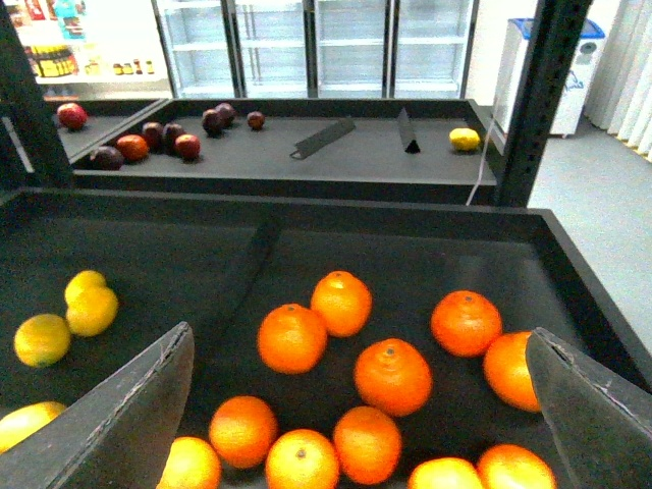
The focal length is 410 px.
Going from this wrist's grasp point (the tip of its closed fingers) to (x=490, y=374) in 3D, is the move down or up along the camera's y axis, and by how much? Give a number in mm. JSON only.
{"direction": "down", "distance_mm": 137}

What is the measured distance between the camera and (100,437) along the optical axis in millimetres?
65

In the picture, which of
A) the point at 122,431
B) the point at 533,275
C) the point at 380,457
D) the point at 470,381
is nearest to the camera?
the point at 122,431

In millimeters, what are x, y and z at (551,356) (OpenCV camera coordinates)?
(50, 24, 89)

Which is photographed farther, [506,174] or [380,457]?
[506,174]

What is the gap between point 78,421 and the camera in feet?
0.218

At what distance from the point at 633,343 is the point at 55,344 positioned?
80.1 centimetres

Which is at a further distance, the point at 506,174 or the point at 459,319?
the point at 506,174

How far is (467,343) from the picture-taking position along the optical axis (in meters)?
0.549

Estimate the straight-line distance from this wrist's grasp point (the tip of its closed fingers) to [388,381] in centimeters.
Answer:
39.9

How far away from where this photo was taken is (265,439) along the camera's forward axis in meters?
0.445

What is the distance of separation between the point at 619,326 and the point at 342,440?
0.417 m

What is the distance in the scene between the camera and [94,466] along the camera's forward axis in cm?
6.3

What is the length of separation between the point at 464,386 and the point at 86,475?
1.813 ft

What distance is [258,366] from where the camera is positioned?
0.591 meters

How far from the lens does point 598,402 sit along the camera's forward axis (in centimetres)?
7.6

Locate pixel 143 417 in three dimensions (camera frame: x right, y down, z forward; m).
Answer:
(-0.034, 0.032, 0.076)

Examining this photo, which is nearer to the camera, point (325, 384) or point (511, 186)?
point (325, 384)

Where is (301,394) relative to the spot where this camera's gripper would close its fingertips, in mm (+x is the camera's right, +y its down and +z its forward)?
(-42, 173, 444)

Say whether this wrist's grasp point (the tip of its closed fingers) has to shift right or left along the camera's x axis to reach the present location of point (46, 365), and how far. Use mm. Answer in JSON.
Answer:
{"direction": "left", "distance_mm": 413}

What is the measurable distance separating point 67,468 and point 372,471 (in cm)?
40.5

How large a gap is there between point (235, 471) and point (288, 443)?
0.082m

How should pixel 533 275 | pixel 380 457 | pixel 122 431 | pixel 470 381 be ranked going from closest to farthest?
pixel 122 431, pixel 380 457, pixel 470 381, pixel 533 275

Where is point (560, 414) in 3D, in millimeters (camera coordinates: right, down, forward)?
(51, 36, 87)

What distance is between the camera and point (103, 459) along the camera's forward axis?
6.6 cm

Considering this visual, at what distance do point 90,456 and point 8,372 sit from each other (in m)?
0.698

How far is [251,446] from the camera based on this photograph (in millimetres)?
434
